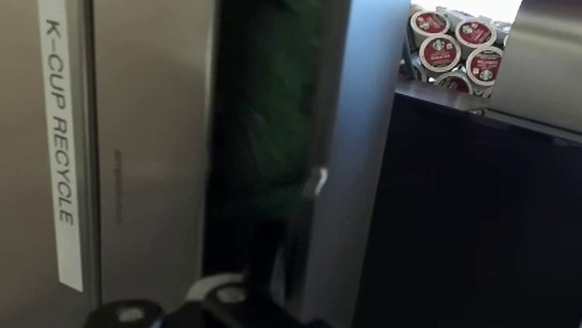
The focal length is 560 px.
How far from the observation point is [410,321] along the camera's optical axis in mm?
464

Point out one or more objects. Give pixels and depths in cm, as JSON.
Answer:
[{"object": "lid", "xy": [565, 56], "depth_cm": 43.7}]

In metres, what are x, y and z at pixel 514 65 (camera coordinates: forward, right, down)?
(0.457, 0.186, -0.082)

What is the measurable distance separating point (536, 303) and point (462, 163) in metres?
0.12

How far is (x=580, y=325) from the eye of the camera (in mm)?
385

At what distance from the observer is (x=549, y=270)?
15.38 inches

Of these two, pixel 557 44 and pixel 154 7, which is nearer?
pixel 154 7

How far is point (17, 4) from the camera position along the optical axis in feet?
0.58

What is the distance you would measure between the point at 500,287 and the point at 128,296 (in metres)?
0.31

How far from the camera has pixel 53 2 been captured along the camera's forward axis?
0.17m

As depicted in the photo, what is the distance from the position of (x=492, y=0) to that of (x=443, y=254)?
803 mm

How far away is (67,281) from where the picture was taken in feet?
0.68

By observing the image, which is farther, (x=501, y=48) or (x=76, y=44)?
(x=501, y=48)

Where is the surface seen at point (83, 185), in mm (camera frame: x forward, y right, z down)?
(186, -66, 7)

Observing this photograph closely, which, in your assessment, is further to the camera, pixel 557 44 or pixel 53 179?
pixel 557 44

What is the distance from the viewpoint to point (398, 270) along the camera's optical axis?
1.523ft

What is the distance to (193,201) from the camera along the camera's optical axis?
0.528ft

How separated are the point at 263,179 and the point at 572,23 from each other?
37.7 cm
